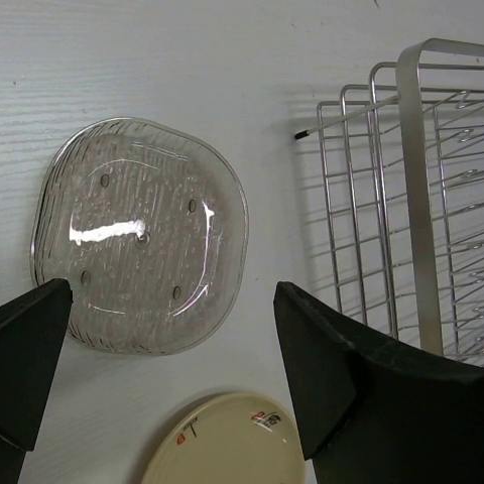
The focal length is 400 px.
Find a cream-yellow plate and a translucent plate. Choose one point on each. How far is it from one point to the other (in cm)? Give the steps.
Cream-yellow plate: pixel (239, 438), depth ~ 30.2 cm
Translucent plate: pixel (141, 222), depth ~ 26.4 cm
Difference across the image ~ 17.8 cm
Depth difference = 30.2 - 26.4 = 3.8 cm
Total distance = sqrt(difference across the image**2 + depth difference**2) = sqrt(17.8**2 + 3.8**2) = 18.2 cm
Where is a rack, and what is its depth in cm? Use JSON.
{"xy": [416, 145], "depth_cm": 23.4}
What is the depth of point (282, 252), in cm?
33.0
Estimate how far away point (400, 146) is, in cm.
40.9
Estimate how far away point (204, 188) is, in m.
0.285
